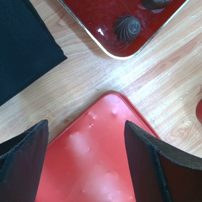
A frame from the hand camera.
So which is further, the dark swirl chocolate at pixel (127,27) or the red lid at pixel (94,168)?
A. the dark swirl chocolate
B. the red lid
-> B. the red lid
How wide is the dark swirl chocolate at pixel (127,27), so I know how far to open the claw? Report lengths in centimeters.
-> 2.9 cm.
